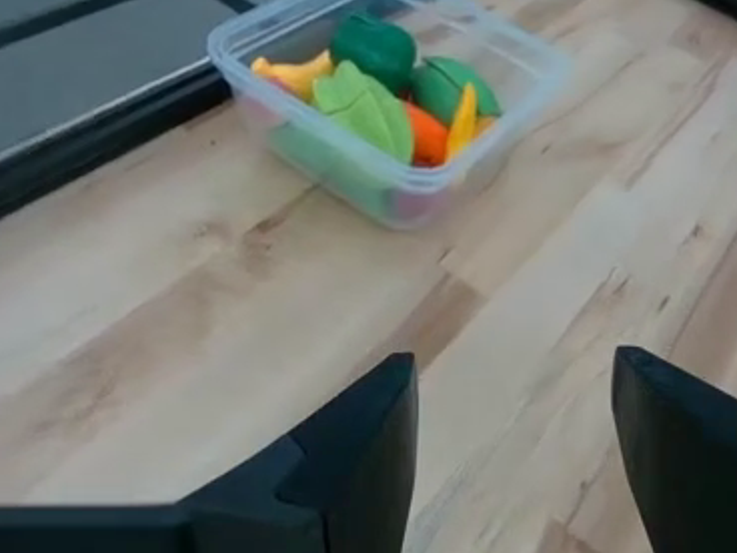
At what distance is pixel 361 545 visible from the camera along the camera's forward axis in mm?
70

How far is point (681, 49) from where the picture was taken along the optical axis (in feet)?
1.85

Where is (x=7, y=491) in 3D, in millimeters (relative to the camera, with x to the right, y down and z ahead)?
(-147, 88, 287)

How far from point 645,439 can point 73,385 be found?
0.29m

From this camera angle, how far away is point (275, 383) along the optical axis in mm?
326

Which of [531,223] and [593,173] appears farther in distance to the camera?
[593,173]

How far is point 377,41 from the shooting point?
15.78 inches

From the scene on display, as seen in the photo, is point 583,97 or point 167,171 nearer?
point 167,171

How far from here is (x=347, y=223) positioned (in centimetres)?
39.5

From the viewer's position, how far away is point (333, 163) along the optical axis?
37.1 cm

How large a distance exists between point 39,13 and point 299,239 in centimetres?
189.5

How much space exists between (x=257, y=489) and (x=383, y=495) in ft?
0.07

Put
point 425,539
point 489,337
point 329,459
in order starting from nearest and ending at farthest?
1. point 329,459
2. point 425,539
3. point 489,337

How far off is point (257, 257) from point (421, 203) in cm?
9.7

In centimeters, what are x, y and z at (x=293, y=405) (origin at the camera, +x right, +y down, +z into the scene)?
(-3.5, 6.2, 32.0)

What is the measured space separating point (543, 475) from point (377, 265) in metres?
0.15

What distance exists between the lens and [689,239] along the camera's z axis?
1.357 ft

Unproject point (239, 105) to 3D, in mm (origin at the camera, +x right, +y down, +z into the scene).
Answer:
(-76, -103, 402)

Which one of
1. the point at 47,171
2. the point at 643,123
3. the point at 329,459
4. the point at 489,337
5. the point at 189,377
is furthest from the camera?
the point at 643,123

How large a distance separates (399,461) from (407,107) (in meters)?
0.34

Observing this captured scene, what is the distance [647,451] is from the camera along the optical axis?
86 millimetres

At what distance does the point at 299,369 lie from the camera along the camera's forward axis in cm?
33.2

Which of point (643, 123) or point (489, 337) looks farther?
point (643, 123)
